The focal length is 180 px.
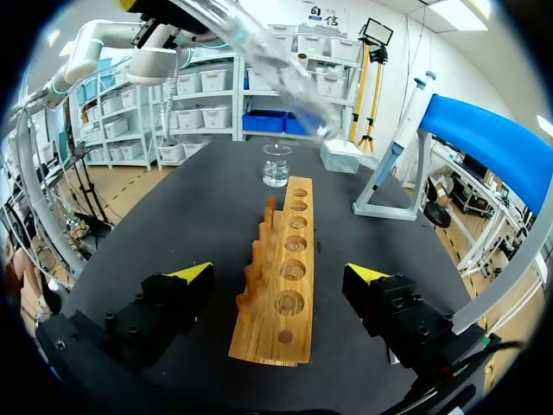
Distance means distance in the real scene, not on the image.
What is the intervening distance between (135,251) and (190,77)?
202.1cm

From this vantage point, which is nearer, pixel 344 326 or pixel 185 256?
pixel 344 326

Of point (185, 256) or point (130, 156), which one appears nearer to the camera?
point (185, 256)

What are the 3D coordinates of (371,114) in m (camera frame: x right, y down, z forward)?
(0.972, -0.924, 1.596)

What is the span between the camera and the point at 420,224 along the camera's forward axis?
1.071ft

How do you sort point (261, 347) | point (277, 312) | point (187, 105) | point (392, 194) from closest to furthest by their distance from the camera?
point (261, 347) < point (277, 312) < point (392, 194) < point (187, 105)

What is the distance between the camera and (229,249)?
25.9cm

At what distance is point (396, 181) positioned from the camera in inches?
19.87

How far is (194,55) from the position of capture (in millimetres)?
1317

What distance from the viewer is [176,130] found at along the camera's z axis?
5.888ft

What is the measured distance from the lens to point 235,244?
10.58 inches

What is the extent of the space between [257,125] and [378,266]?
1.726m

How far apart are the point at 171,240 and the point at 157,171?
7.904ft

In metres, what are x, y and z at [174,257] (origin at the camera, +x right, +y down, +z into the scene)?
(-0.158, 0.083, 0.233)

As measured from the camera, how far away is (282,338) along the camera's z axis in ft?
0.306

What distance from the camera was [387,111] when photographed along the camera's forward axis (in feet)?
6.173

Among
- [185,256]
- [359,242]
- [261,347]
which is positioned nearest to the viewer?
[261,347]

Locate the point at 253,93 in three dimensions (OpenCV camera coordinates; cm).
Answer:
(-25.9, -105.7, 155.0)

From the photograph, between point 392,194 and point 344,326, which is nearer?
point 344,326

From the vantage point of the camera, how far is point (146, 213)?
302mm

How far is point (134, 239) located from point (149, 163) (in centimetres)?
255.6

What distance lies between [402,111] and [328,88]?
1254 mm

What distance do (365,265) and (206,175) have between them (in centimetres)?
41.0
